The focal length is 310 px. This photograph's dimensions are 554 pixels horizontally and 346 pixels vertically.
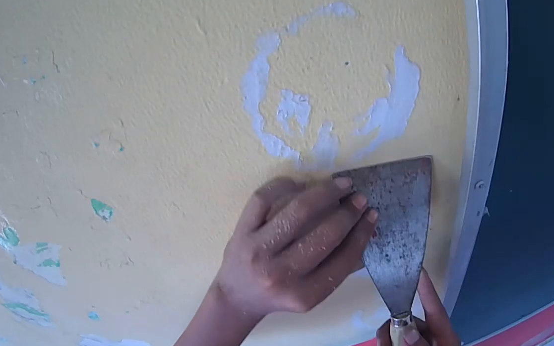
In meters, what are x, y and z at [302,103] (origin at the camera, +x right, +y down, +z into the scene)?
(0.014, -0.040, 0.172)

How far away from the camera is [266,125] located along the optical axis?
17.9 cm

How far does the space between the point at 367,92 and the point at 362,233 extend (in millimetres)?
88

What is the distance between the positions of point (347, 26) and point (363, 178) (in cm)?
10.2

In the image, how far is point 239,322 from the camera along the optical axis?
0.722ft

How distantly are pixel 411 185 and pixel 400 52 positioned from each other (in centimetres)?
9.4

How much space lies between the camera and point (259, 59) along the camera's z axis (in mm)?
155

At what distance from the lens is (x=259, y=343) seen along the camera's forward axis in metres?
0.385

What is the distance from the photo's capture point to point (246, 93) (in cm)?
16.7

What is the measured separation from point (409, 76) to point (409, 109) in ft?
0.074

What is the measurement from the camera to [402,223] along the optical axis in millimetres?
203

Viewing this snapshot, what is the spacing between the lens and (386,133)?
18.7 centimetres

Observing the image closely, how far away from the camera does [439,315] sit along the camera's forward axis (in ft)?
0.639

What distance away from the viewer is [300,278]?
16.7cm

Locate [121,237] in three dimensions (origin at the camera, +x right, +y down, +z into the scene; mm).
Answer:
(-128, 48, 223)

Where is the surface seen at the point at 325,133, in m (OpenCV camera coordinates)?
(0.029, -0.024, 0.185)
